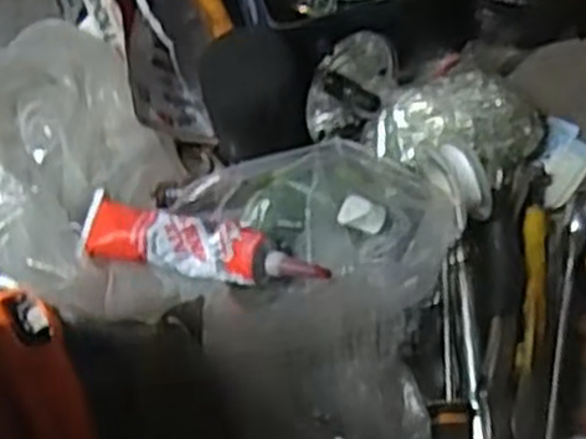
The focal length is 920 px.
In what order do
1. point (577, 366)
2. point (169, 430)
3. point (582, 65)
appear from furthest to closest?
point (582, 65), point (577, 366), point (169, 430)

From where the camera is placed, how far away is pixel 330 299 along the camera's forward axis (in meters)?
0.55

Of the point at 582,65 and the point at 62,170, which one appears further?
the point at 582,65

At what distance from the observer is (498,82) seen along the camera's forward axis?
2.081 ft

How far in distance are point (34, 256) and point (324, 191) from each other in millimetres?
191

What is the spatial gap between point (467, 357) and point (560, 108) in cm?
20.7

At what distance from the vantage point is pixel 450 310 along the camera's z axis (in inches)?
23.67

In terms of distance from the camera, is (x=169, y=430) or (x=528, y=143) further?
(x=528, y=143)

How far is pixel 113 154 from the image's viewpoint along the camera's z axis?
624 millimetres

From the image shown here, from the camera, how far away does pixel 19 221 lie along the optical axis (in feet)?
1.98

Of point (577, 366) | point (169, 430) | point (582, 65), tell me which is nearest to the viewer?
point (169, 430)

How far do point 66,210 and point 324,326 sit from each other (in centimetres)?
19.5

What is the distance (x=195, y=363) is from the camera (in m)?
0.54

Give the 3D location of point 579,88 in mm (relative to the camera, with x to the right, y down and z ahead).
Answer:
(210, -96, 678)

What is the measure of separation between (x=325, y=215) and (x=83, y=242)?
15.9 cm

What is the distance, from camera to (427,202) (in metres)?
0.58

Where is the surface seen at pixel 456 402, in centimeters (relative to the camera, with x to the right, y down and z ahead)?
(10.2, 11.5, 57.0)

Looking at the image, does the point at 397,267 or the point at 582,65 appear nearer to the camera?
the point at 397,267

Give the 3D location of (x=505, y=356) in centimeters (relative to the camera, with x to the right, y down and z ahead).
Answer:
(13.4, 8.7, 57.7)

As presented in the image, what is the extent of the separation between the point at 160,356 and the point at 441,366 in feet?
0.59

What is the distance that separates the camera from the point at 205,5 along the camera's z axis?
2.096 feet

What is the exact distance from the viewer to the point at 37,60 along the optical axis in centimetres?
62.0

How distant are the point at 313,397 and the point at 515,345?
0.439 feet
